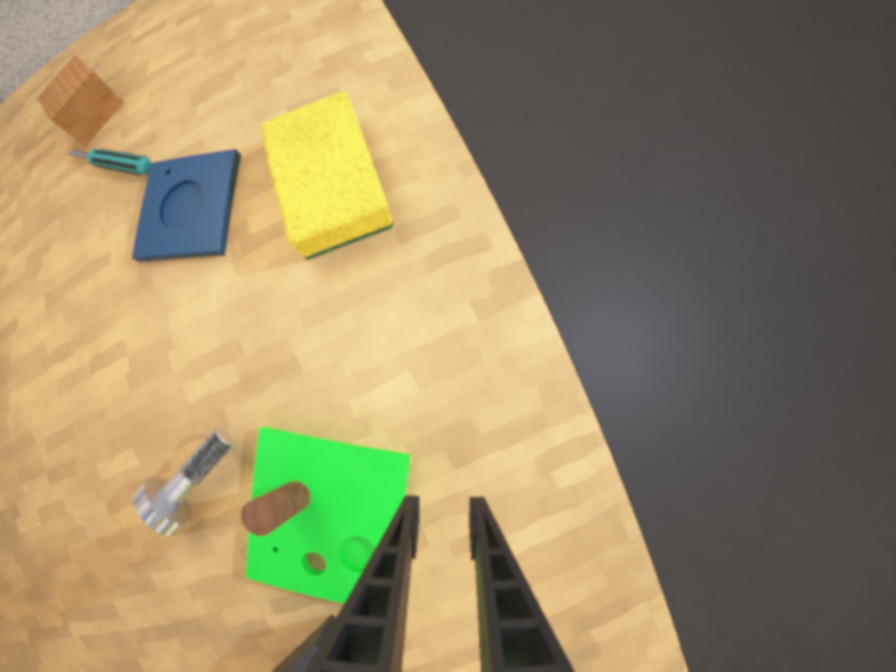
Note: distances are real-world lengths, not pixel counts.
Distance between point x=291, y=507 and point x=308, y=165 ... 19 cm
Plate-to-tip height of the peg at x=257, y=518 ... 6 cm
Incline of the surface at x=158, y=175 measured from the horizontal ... 1°
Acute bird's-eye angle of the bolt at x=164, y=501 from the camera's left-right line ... 45°
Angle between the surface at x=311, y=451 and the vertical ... 90°
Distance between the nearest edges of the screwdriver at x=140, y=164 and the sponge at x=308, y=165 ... 11 cm
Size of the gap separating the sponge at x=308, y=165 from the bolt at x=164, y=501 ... 11 cm
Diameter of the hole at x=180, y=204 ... 4 cm
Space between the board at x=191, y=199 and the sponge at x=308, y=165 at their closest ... 3 cm
